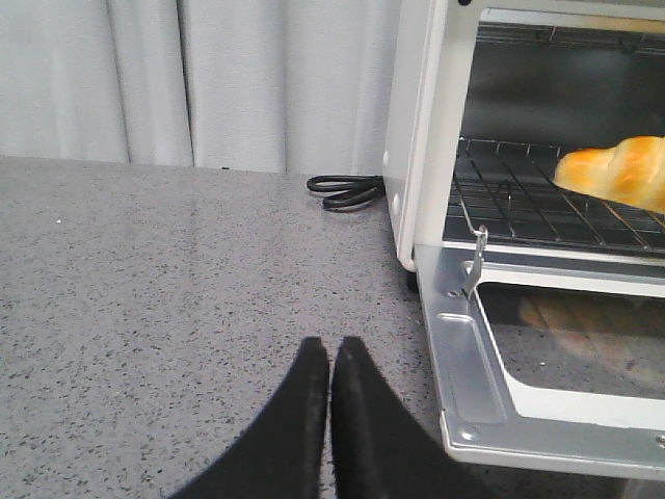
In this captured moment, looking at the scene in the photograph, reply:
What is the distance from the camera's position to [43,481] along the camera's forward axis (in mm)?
208

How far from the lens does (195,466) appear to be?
218 mm

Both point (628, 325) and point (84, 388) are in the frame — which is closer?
point (84, 388)

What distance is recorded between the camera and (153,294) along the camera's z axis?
1.121 feet

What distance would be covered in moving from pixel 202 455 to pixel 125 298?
0.480 feet

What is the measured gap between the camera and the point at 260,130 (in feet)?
1.909

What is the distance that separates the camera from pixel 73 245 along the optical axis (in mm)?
401

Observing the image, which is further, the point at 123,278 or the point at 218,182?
the point at 218,182

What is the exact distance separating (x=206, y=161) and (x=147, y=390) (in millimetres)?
381

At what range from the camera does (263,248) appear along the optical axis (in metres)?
0.414

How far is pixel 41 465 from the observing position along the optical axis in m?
0.215

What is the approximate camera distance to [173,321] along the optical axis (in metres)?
0.314

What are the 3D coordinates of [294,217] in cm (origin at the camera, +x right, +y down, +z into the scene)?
(-3.6, -1.0, 48.0)

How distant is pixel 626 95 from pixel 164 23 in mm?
444

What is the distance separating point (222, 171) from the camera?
60.1 cm

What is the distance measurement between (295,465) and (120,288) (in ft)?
1.026

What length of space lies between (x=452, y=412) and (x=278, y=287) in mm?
180

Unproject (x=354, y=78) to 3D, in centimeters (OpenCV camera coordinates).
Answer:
(2.4, -16.5, 56.4)

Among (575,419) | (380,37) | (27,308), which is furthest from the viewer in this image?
(380,37)

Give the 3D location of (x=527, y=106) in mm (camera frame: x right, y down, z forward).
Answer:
(174, -110, 462)

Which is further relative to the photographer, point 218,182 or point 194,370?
point 218,182

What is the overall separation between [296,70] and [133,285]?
1.031 feet

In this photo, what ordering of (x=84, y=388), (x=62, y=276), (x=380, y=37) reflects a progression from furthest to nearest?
(x=380, y=37) > (x=62, y=276) > (x=84, y=388)
